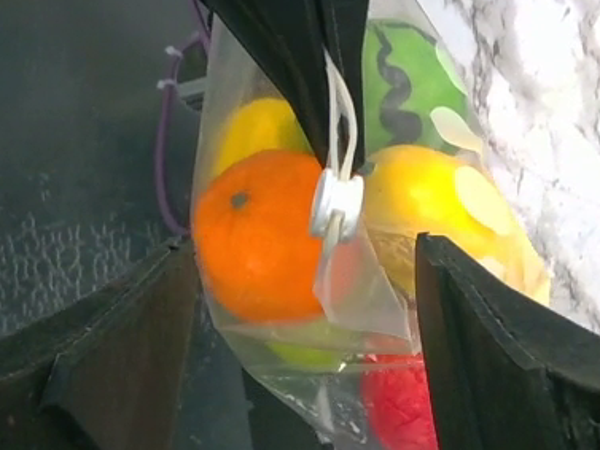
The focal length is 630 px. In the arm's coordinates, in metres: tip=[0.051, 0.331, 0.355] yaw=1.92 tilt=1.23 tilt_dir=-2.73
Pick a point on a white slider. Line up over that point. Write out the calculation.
White slider: pixel (335, 204)
Going straight down, the gripper lands at: (412, 352)
Offset right in the picture ≈ 0.001 m
Offset up in the picture ≈ 0.021 m
Picture right, in the arm's axes = (cos(yaw), sin(yaw)) = (cos(1.92), sin(1.92)) = (-0.342, 0.940)
Picture up, in the arm's axes = (-sin(yaw), cos(yaw)) = (-0.940, -0.342)
Move = offset right × picture right + offset up × picture up = 0.001 × (-0.342, 0.940) + 0.021 × (-0.940, -0.342) = (-0.020, -0.006) m
New position = tip + move = (0.051, 0.331) + (-0.020, -0.006) = (0.031, 0.325) m
Length of the move = √((-0.020)² + (-0.006)²) = 0.021 m
Lined up before the move (within 0.02 m)? 0.021 ≥ 0.02, so no
